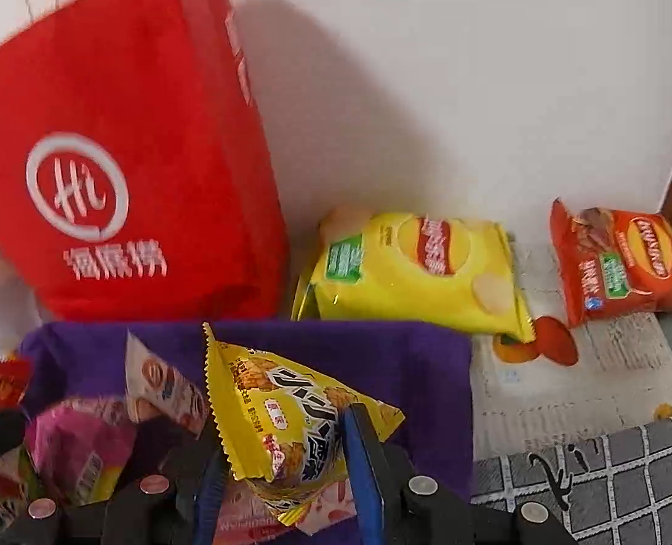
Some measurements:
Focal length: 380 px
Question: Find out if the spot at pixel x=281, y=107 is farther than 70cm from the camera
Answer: No.

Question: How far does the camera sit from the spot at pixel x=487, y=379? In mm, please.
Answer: About 257mm from the camera.

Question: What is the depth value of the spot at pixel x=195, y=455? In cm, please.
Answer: 8.3cm.

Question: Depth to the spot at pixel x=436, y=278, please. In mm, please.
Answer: The camera is 282mm from the spot at pixel x=436, y=278.

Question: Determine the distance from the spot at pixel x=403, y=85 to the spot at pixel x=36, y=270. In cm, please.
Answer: The distance is about 34.1cm.

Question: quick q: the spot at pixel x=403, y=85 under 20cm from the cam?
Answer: No.

